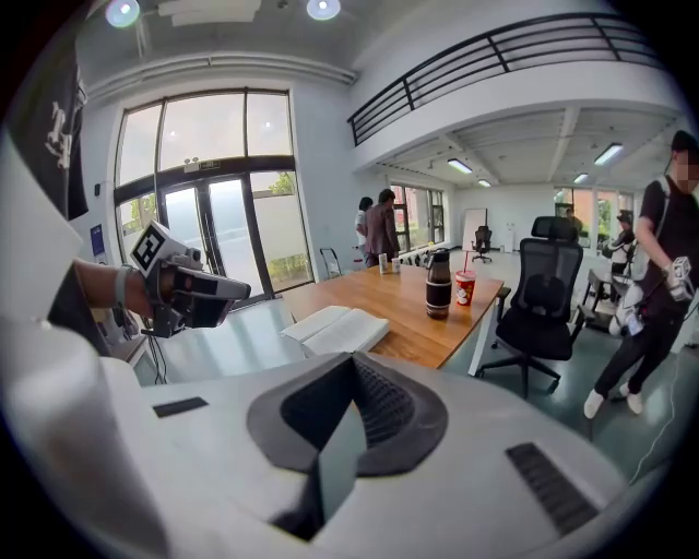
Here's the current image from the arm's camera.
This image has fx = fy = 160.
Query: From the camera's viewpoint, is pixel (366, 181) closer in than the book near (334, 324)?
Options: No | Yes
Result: No
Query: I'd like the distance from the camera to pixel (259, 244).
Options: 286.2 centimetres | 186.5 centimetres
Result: 286.2 centimetres
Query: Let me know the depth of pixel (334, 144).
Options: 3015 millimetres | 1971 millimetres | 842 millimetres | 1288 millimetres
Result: 3015 millimetres
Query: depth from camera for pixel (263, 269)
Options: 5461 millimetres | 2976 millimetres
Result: 2976 millimetres
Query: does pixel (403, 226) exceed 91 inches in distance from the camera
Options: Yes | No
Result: Yes
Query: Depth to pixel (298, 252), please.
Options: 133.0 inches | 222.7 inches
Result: 133.0 inches
